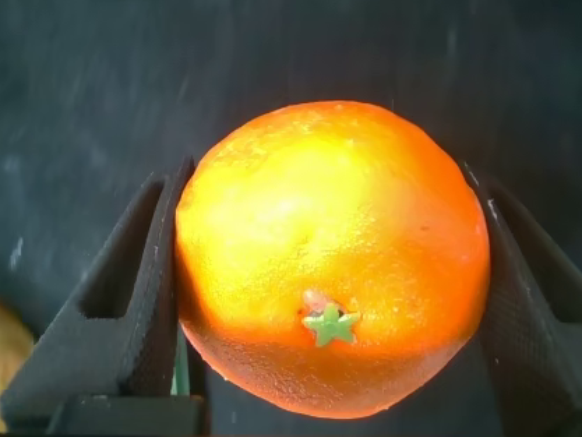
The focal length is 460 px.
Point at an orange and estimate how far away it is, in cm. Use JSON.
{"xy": [332, 238], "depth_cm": 8.2}
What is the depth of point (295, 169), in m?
0.087
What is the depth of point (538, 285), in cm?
9.1
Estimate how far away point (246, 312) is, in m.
0.088
